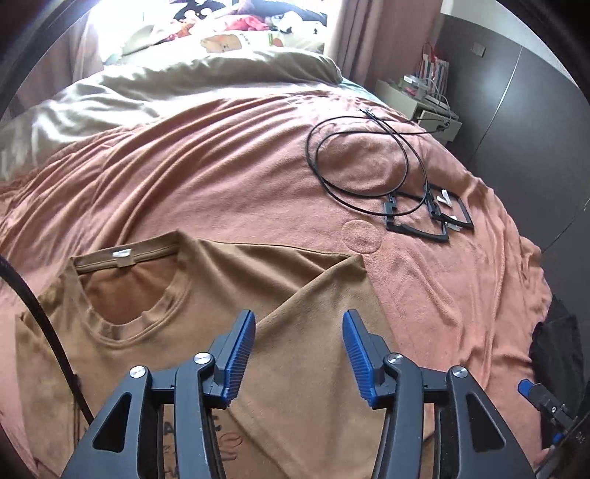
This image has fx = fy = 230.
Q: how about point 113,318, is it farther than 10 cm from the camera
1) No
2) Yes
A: 2)
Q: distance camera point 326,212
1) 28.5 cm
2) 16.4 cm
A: 1)
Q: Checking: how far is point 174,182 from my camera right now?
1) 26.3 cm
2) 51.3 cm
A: 1)
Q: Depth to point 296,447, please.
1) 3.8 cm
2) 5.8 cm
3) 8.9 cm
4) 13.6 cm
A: 4)
